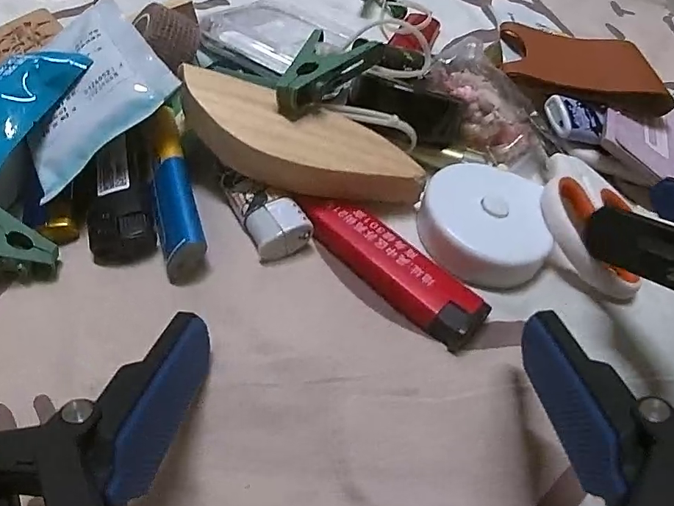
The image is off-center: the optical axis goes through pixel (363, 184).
Can you work out the 3D position of the red lighter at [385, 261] relative to the camera? Please use x right, y forward, z up and give the numbers in cm.
=> (0.8, 14.1, -2.0)
